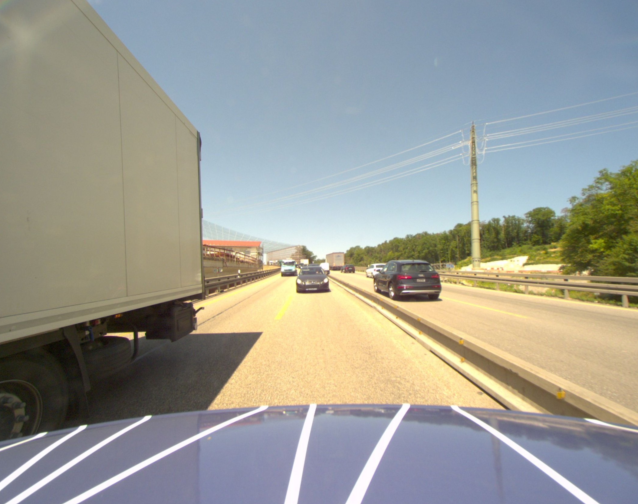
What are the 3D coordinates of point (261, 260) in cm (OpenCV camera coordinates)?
(-1626, 262, 7558)

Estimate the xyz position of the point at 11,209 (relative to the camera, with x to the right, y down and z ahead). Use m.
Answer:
(-2.07, -0.28, 1.82)

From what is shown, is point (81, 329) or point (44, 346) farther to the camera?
point (81, 329)

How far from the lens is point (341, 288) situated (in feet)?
58.1

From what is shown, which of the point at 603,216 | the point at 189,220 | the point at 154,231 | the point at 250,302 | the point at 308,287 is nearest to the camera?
the point at 154,231

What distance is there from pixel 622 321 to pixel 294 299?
35.1 ft

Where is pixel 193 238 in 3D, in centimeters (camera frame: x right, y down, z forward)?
(-213, -21, 461)

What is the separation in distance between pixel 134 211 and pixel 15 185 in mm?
1265

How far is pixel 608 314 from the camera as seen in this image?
316 inches

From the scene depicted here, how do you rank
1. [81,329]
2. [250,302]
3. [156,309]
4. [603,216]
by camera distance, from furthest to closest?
[603,216]
[250,302]
[156,309]
[81,329]

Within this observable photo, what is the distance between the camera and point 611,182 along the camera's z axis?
46253 millimetres

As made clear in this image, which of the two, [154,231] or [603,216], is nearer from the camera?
[154,231]

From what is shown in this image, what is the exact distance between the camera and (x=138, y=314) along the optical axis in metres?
2.96

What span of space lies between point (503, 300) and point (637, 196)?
5472 cm

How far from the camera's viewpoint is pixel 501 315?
8232mm

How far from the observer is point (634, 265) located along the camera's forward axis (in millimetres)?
38849

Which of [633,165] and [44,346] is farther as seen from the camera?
[633,165]

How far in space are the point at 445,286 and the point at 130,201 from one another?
882 cm

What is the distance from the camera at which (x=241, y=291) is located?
18.2 m

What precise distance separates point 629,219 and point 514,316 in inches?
2351

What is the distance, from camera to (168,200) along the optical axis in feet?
12.8

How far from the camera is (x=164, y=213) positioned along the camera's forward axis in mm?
3770

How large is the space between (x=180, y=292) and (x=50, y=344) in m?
2.03
